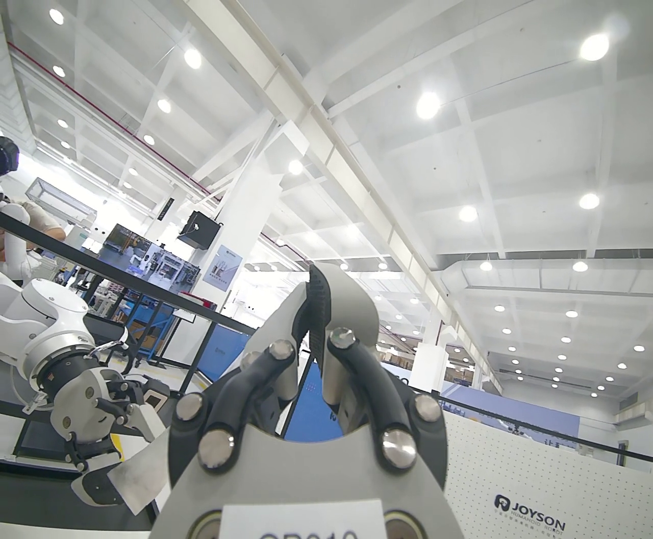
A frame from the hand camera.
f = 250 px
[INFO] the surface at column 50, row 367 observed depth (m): 0.25
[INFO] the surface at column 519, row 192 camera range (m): 2.93
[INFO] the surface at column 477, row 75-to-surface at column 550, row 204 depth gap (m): 0.74
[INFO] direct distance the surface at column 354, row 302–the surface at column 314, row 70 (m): 3.40
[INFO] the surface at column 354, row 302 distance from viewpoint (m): 0.10
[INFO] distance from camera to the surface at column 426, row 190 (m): 3.49
